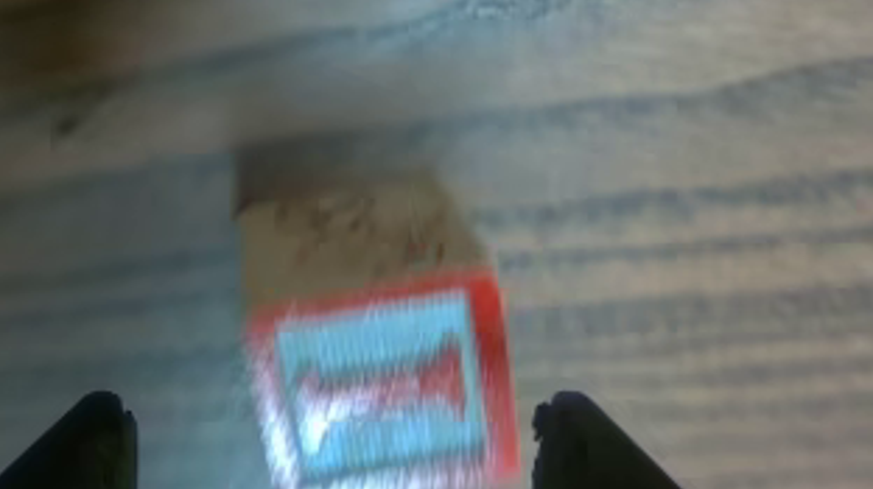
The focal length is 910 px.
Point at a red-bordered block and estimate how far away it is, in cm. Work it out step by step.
Position in the image: (379, 361)
Opposite edges: (262, 418), (507, 374)
Size in the image = √((507 - 262)² + (418 - 374)²) = 249 px
Real size ≈ 2.8 cm
Distance = focal length × real size / size in the image = 910 × 2.8 / 249 = 10.2 cm
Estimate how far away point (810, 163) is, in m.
0.14
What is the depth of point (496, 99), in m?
0.13
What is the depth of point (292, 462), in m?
0.10
